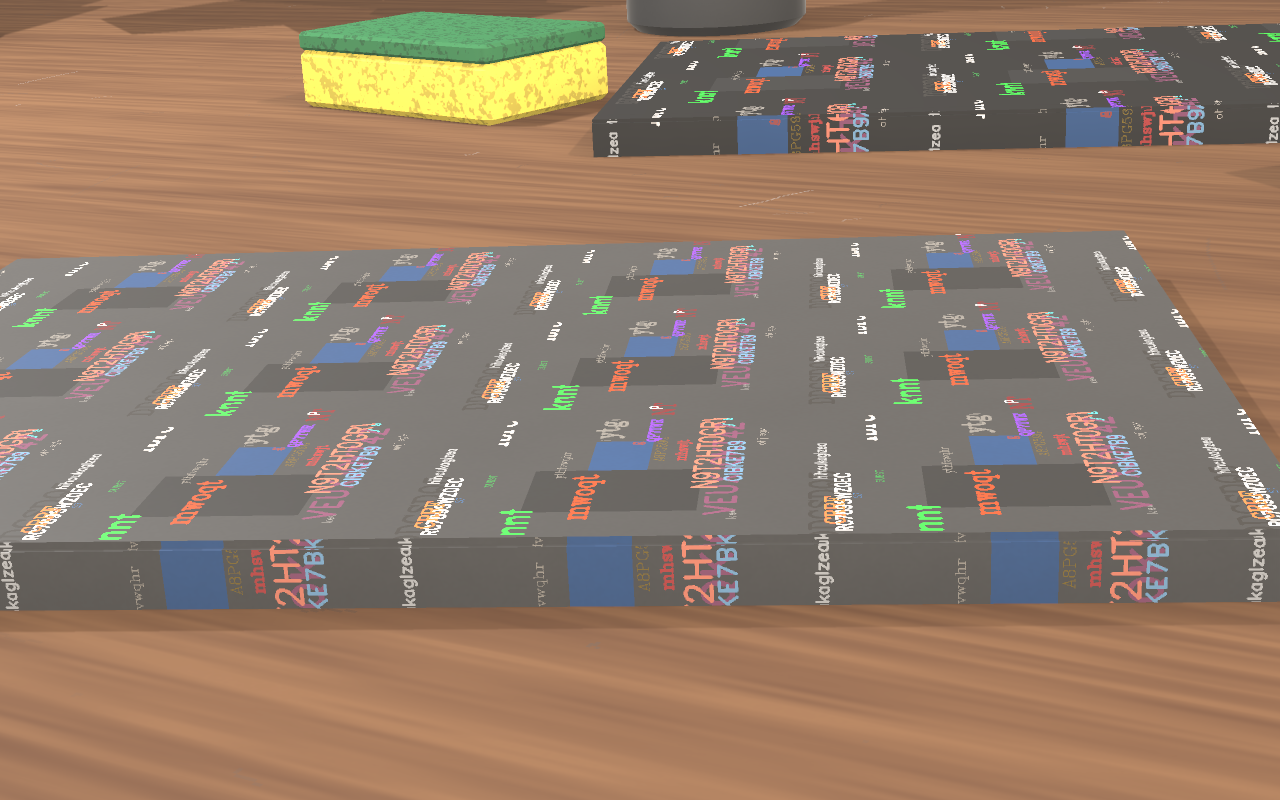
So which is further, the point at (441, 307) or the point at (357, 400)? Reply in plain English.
The point at (441, 307) is further away.

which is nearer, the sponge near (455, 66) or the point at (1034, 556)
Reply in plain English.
the point at (1034, 556)

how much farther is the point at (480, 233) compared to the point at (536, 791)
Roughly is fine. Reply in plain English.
It's 253 millimeters deeper.

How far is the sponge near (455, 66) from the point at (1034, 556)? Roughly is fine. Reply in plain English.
395 millimeters or so.

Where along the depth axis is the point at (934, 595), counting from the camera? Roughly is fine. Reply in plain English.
Its depth is about 244 millimeters.

